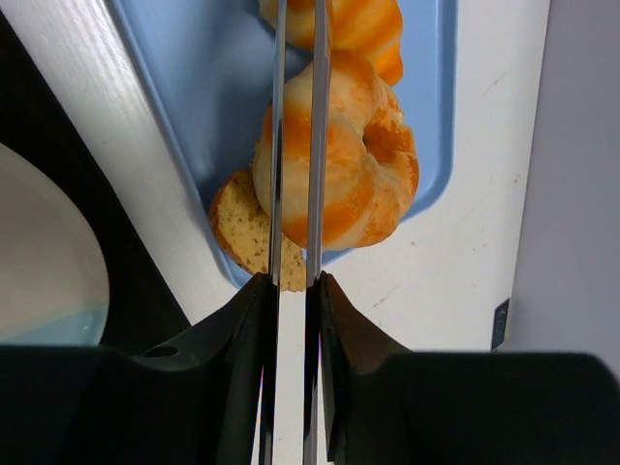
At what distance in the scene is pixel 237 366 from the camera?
0.223 ft

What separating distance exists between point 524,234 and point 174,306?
44.8cm

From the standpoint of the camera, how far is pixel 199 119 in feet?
0.723

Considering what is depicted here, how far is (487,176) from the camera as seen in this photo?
1.311 ft

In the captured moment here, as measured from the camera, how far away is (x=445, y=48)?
291mm

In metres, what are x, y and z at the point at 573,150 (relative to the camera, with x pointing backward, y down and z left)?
(-0.391, -0.091, -0.274)

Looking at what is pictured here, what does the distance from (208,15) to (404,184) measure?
0.144m

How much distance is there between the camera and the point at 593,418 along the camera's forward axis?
3.1 centimetres

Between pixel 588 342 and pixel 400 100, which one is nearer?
pixel 400 100

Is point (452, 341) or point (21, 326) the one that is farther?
point (452, 341)

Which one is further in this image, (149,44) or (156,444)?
(149,44)

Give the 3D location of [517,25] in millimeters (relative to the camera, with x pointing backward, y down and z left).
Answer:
(-326, -185, -180)

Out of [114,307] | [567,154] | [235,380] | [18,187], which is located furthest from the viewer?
[567,154]

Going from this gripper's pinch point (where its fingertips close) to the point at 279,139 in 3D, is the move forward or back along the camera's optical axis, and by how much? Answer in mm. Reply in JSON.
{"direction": "forward", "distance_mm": 33}

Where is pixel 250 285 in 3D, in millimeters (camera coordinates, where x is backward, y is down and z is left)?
(-125, 15, 20)

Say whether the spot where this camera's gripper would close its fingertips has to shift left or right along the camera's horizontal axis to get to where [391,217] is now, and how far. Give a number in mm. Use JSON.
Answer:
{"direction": "right", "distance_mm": 53}

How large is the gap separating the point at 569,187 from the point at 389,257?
0.226 metres

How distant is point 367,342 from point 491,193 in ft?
1.287

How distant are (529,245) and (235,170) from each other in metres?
0.427

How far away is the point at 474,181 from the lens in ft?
1.281

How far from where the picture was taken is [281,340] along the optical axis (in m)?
0.342

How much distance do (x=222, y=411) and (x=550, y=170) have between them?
0.474 m

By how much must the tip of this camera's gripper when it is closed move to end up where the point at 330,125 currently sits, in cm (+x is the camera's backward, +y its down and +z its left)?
(-3.2, -7.1, -1.6)

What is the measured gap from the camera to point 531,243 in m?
0.496

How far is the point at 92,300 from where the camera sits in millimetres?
219

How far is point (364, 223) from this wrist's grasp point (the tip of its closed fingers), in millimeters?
68

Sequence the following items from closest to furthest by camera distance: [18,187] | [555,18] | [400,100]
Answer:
[18,187], [400,100], [555,18]
